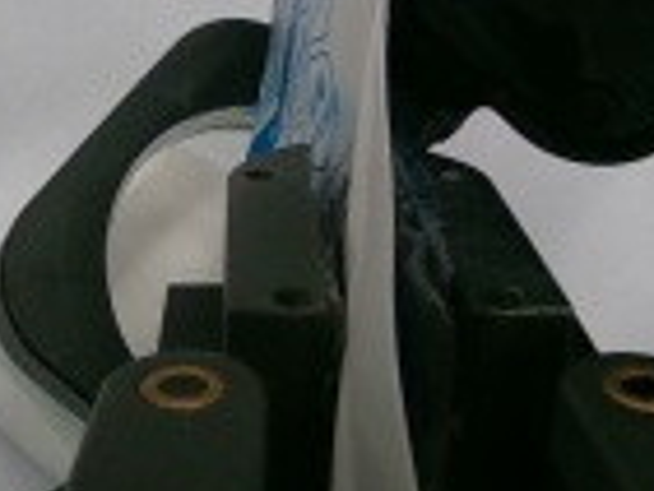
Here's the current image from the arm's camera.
what is distance of point [243, 386] to the camera
A: 7 centimeters
B: 11 centimeters
A
What's the range from the camera to point [442, 280]?
A: 9 centimeters
B: 30 centimeters
C: 17 centimeters
A
what is distance of point [90, 113] to the camera
A: 7 centimeters
B: 13 centimeters
C: 47 centimeters
D: 25 centimeters
D
Between point [192, 118] and point [647, 465], which is further from where the shot was taken?
A: point [647, 465]
B: point [192, 118]
B
Along the viewing direction, how far away is point [57, 294]?
A: 69 centimeters
B: 32 centimeters
C: 7 centimeters
D: 15 centimeters
D
Camera-to-point [322, 261] range?
A: 38 centimeters
B: 19 centimeters
C: 76 centimeters
D: 9 centimeters
D
